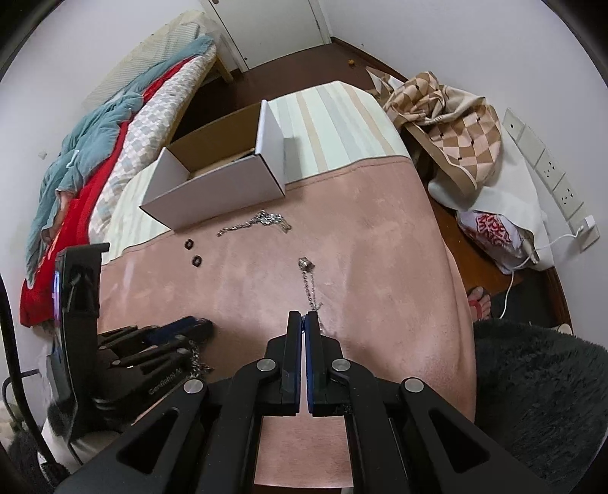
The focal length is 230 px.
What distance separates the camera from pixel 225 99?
1.469 meters

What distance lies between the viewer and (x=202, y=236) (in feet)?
0.905

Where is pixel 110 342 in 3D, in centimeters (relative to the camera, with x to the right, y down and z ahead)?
(-16.4, 7.2, 14.0)

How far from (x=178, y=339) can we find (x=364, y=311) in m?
0.156

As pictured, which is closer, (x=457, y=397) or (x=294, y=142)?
(x=457, y=397)

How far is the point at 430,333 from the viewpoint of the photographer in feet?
0.530

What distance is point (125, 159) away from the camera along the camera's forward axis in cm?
50.3

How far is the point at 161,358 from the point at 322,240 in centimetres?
17.3

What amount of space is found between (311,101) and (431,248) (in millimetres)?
307

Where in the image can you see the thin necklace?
(310, 285)

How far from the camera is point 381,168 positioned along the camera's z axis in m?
0.237

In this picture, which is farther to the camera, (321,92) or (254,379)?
(321,92)

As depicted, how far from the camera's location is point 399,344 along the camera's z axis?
0.548 feet

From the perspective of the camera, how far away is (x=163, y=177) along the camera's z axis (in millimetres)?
285

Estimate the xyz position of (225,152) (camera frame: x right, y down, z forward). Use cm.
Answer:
(-11.8, -16.1, 31.7)

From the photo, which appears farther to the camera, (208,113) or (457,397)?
(208,113)

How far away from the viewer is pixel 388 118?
28.0 cm

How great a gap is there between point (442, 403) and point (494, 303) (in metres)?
0.637
